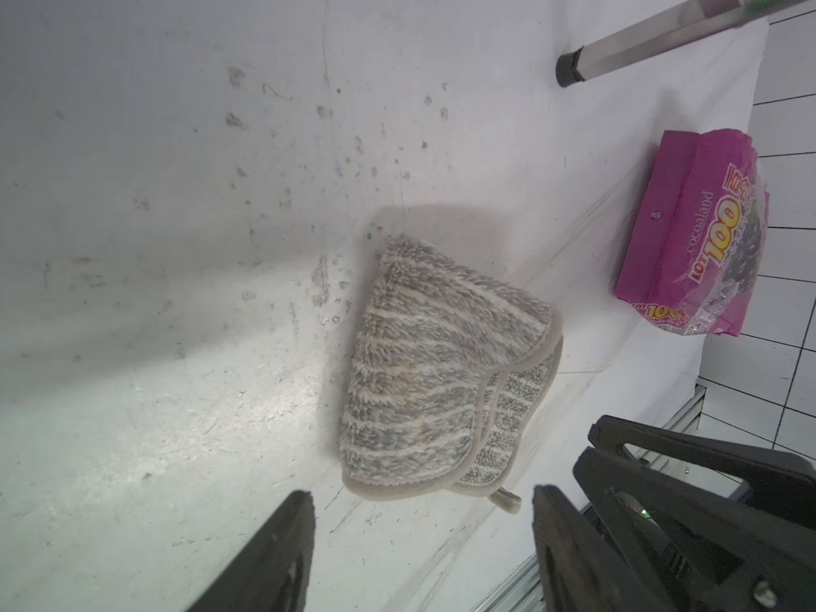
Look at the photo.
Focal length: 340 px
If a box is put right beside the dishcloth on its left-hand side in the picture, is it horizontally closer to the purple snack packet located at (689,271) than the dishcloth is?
no

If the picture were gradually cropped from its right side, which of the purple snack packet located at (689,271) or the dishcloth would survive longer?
the dishcloth

